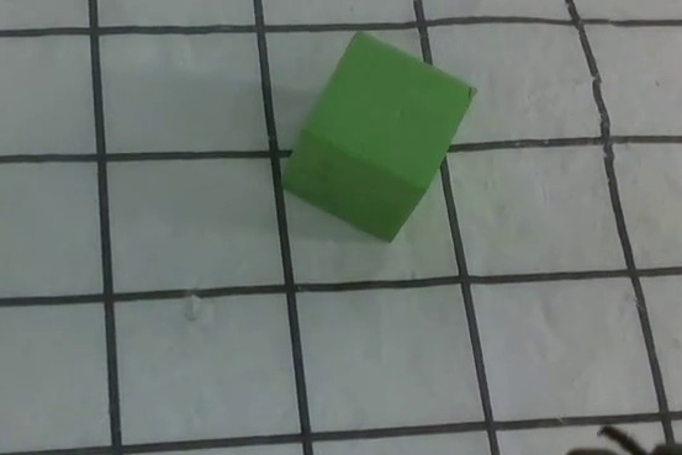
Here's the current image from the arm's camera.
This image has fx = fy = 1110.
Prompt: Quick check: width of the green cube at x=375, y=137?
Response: approx. 3.4cm

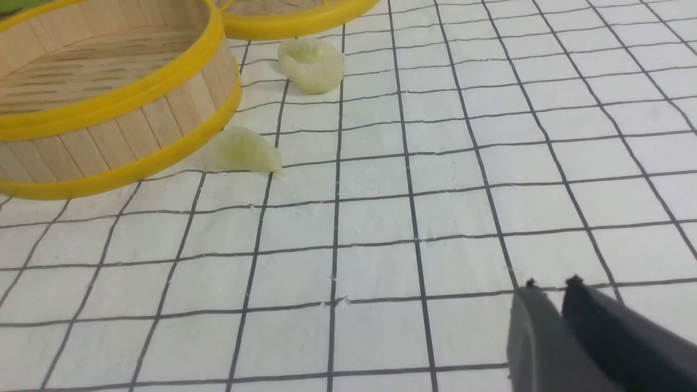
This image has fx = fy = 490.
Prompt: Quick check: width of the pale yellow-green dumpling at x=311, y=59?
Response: approx. 5.6cm

